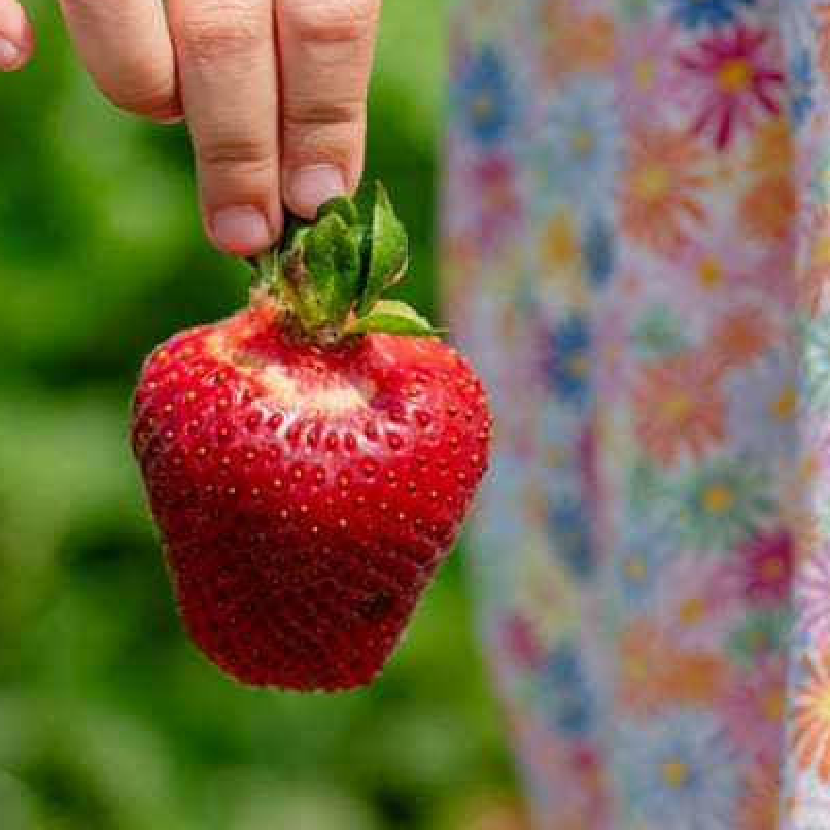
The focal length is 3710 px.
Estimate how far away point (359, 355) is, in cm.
49.4
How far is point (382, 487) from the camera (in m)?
0.487
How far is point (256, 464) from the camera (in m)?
0.485
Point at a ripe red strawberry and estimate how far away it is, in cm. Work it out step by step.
Location: (307, 458)
Opposite edges: (272, 684), (347, 200)
Size in pixels = sqrt((347 - 272)^2 + (684 - 200)^2) = 490 px
Real size: about 6.5 cm
Distance from the camera = focal length * real size / size in pixels = 3710 * 6.5 / 490 = 49.2 cm
